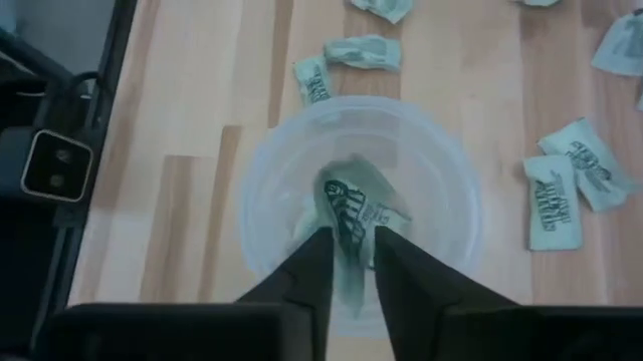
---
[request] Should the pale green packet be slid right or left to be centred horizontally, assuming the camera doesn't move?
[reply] Left
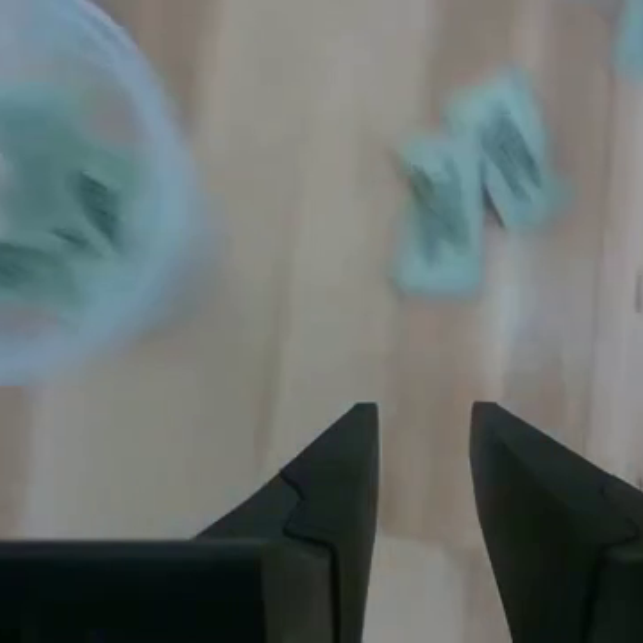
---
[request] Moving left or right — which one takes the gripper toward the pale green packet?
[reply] Right
